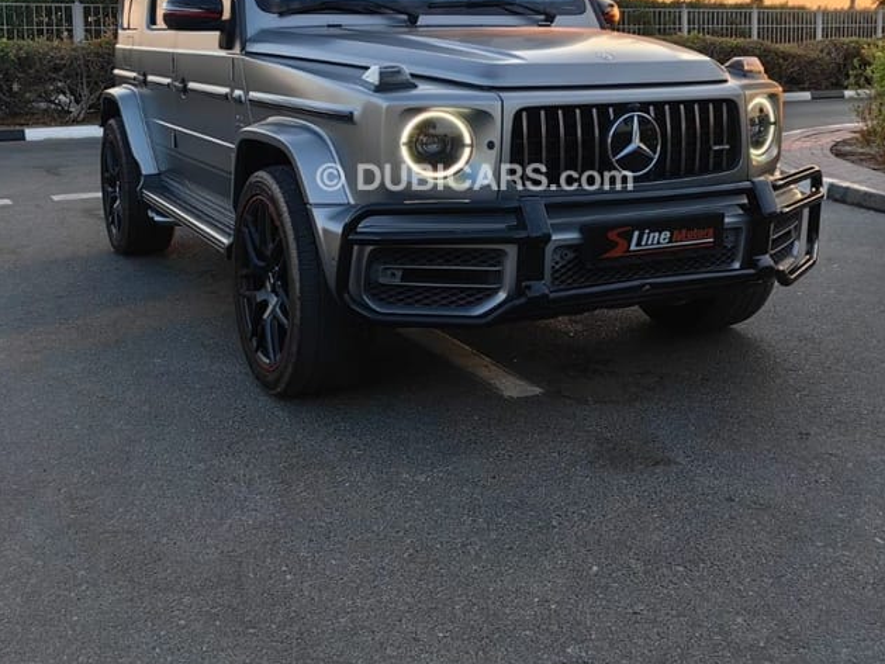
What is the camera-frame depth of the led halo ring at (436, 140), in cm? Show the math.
Edge pixels: (399, 144), (474, 144)
Real span parallel to the image plane ≈ 23.3 cm
Apparent span = 474 − 399 = 75 px
Focal length ≈ 1080 px
Distance = focal length × real span ÷ apparent span = 1080 × 23.3 ÷ 75 = 335.5 cm
